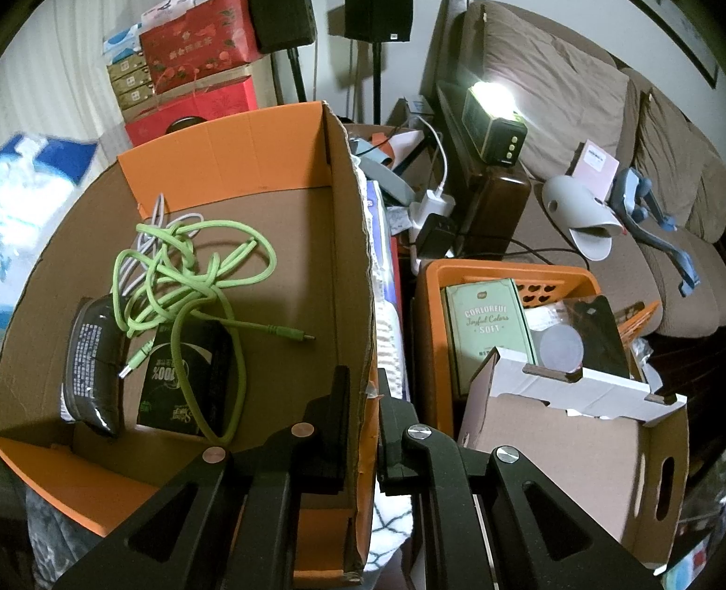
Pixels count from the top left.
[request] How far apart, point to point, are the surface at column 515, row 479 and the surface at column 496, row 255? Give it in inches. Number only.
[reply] 17.3
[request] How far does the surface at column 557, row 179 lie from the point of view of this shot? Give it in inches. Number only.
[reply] 21.0
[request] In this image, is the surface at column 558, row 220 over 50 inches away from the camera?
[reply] Nope.
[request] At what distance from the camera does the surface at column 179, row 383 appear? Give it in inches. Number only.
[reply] 5.0
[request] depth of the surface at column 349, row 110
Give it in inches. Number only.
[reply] 36.3
